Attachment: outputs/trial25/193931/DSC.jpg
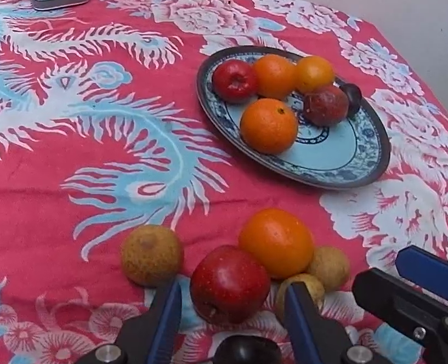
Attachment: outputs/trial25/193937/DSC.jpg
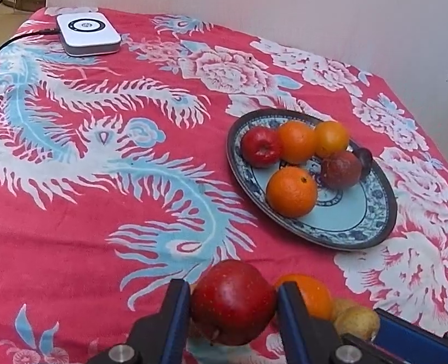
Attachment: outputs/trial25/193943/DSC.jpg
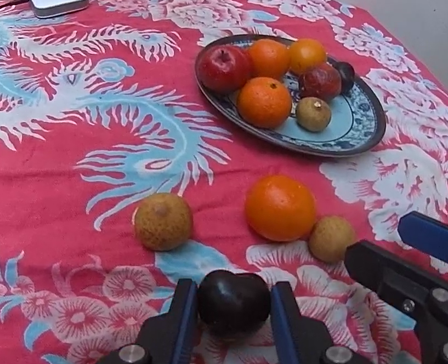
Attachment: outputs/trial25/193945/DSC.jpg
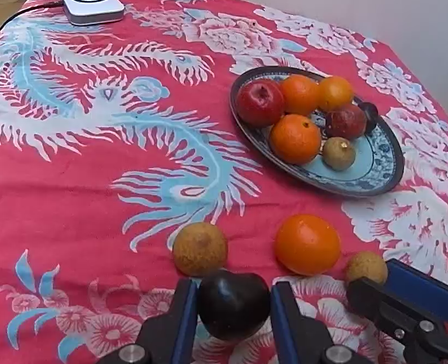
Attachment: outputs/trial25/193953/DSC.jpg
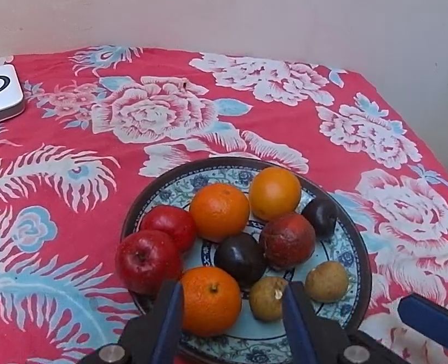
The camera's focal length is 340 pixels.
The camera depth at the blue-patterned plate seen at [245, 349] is 151 mm.
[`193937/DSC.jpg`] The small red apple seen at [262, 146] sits 233 mm from the camera.
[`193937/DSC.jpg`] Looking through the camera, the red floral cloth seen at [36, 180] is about 189 mm away.
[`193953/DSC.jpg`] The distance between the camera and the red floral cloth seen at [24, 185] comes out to 202 mm.
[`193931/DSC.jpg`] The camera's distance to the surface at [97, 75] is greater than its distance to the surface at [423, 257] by 62 mm.
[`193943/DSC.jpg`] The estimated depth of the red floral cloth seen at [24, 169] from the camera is 162 mm.
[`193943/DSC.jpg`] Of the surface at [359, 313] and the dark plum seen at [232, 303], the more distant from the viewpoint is the surface at [359, 313].
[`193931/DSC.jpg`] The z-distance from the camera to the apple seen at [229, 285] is 120 mm.
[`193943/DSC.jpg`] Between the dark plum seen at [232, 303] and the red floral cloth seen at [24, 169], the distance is 133 mm.
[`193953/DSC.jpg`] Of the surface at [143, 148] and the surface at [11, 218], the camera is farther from the surface at [143, 148].
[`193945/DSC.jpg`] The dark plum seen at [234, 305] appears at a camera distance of 112 mm.
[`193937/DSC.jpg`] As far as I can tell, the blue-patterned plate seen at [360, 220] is 244 mm from the camera.
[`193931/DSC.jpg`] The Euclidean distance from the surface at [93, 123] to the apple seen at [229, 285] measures 127 mm.
